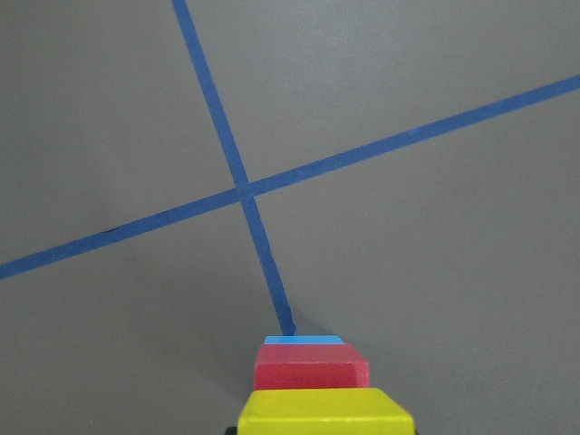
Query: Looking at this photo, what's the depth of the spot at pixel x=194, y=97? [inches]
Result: 11.9 inches.
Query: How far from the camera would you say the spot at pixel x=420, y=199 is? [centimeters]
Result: 29.3 centimeters.
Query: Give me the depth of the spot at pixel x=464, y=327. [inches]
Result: 11.1 inches.
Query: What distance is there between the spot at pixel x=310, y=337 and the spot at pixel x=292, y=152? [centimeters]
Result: 12.7 centimeters.
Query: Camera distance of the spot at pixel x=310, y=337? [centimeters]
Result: 27.3 centimeters.
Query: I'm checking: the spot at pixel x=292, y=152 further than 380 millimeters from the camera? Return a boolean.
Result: False
